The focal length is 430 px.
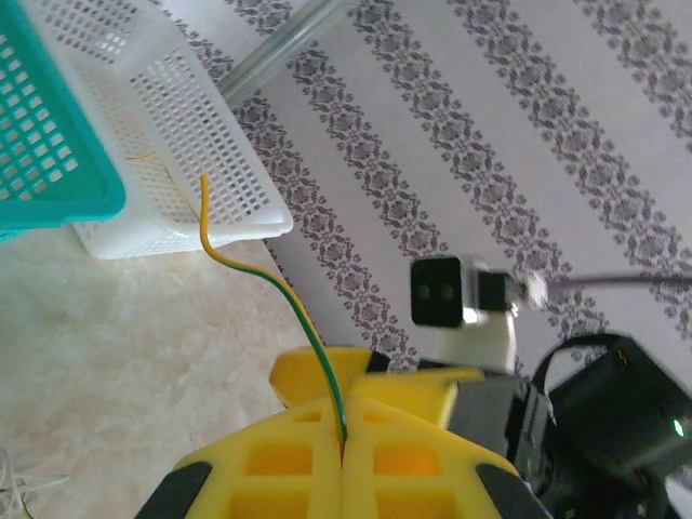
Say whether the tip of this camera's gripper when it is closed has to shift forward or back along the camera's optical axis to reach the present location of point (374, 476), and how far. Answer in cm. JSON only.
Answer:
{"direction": "back", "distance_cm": 3.2}

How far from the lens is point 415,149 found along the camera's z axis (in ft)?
2.251

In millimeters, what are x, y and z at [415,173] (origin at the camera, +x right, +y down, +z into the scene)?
(124, -145, 688)

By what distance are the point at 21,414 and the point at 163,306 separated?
16.8 cm

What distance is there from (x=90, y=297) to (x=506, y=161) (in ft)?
1.883

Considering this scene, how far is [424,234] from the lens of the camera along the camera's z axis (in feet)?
2.252

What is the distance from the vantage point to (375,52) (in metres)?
0.701

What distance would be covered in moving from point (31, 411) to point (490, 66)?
27.21 inches

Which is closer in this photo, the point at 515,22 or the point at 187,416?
the point at 187,416

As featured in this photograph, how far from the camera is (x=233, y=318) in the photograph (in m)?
0.508

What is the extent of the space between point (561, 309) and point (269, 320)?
1.394 ft

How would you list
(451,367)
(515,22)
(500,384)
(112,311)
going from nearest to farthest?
(500,384) → (451,367) → (112,311) → (515,22)

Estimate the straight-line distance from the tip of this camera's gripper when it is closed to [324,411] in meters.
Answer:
0.012

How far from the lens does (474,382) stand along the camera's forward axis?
159 millimetres

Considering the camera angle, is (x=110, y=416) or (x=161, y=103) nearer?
(x=110, y=416)

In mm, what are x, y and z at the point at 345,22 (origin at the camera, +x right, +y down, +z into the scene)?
(11, -408, 715)

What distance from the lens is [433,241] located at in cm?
68.3

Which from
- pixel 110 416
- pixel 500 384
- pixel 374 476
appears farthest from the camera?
pixel 110 416

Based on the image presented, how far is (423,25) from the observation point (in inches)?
26.51

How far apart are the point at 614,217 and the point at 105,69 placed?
72.2 cm

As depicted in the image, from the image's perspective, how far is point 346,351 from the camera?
24.2cm

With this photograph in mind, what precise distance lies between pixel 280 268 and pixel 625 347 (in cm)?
60.1

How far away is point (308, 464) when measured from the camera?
7.2 cm

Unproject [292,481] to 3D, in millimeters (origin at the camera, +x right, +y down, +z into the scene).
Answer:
(-7, 31, 60)

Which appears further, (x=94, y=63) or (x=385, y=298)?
(x=385, y=298)

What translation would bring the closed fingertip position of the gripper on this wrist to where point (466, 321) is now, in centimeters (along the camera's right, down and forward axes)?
(6.7, -0.3, 13.3)

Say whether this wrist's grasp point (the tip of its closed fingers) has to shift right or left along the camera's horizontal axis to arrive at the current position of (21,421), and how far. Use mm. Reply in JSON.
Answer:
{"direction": "left", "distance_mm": 198}
